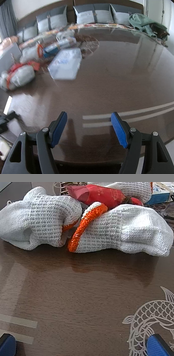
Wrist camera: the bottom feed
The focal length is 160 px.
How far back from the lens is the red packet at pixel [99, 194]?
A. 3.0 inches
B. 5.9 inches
B
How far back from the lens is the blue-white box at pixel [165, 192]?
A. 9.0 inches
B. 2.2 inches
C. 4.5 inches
A
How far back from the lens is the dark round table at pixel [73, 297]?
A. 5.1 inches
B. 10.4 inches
A
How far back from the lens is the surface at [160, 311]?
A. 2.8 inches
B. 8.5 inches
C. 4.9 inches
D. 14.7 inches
C
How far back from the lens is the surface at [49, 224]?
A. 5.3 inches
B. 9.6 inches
A
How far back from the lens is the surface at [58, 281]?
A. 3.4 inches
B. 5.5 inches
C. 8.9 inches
B
